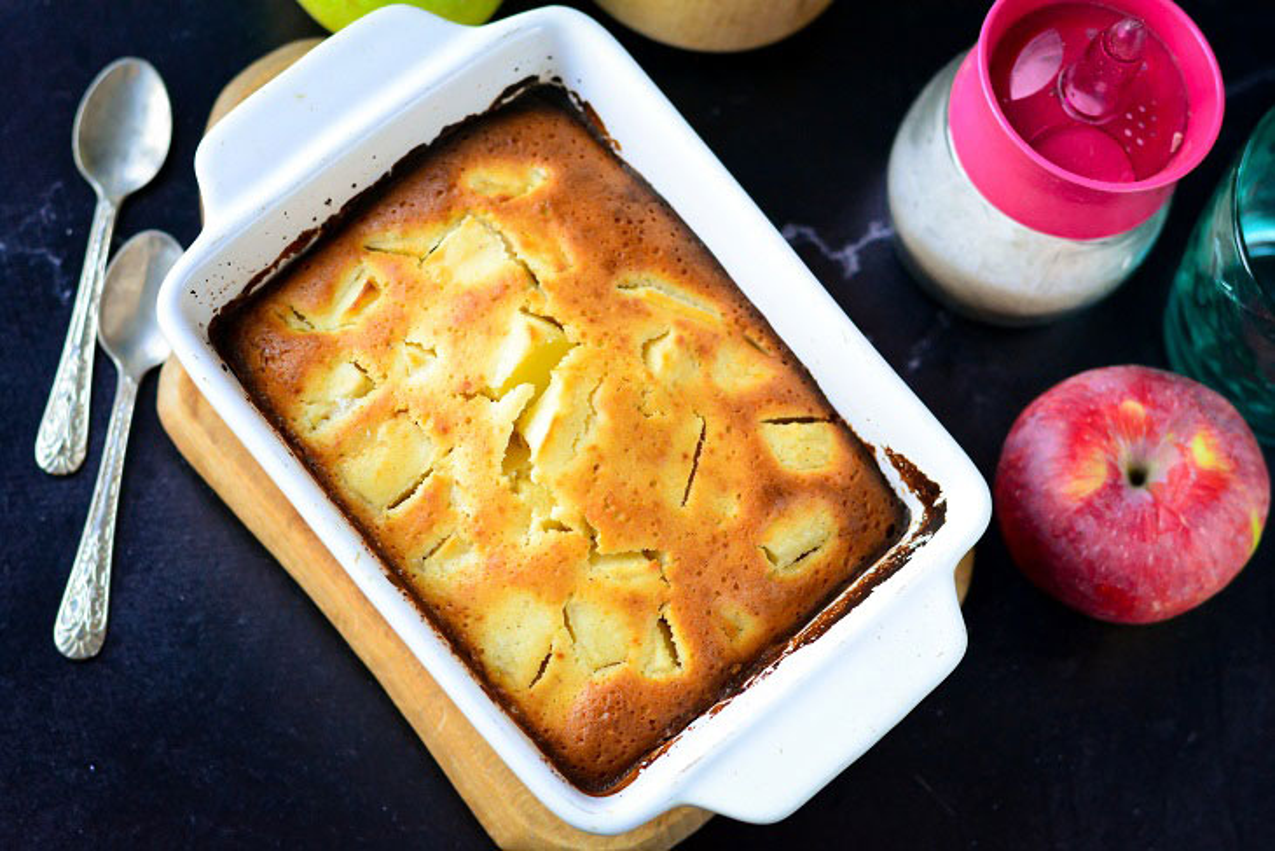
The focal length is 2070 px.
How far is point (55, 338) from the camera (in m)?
0.656
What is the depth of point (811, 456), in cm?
60.5
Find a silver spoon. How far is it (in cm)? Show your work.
Pixel: (130, 367)
Edges: (77, 657), (151, 231)
Size in the image = sqrt((151 - 77)^2 + (657 - 231)^2) = 432 px
Real size: about 13.5 cm
Depth = focal length * real size / size in the image = 2070 * 13.5 / 432 = 64.7 cm
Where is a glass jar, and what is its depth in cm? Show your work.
Pixel: (985, 235)
Edges: (891, 161), (1094, 301)
Size in the image = sqrt((1094 - 891)^2 + (301 - 161)^2) = 247 px
Real size: about 7.4 cm
Depth = focal length * real size / size in the image = 2070 * 7.4 / 247 = 62.0 cm
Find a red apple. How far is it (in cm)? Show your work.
Pixel: (1132, 493)
Edges: (996, 483), (1268, 504)
Size in the image = sqrt((1268 - 996)^2 + (504 - 483)^2) = 273 px
Real size: about 8.1 cm
Depth = focal length * real size / size in the image = 2070 * 8.1 / 273 = 61.4 cm
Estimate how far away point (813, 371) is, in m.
0.607
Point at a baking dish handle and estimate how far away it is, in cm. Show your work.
Pixel: (837, 712)
Edges: (711, 809), (959, 607)
Size in the image = sqrt((959 - 711)^2 + (809 - 607)^2) = 320 px
Real size: about 8.8 cm
Depth = focal length * real size / size in the image = 2070 * 8.8 / 320 = 56.9 cm
